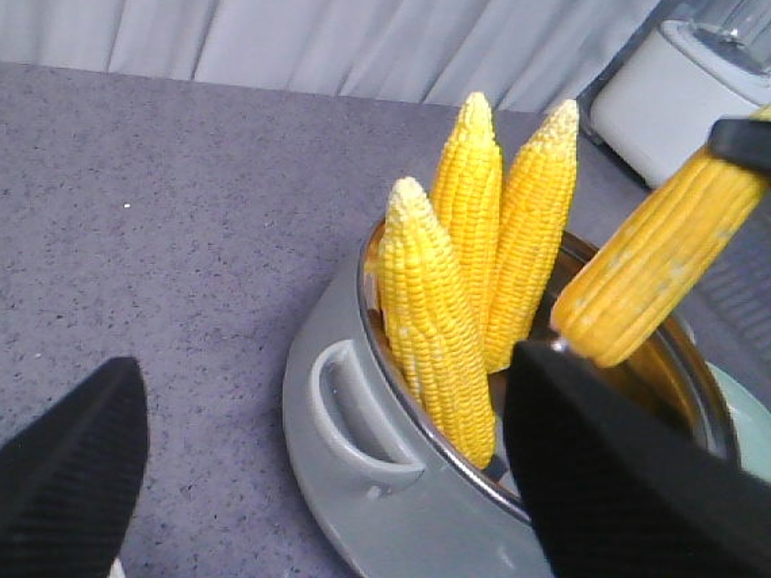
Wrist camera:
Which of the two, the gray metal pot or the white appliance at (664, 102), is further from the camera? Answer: The white appliance.
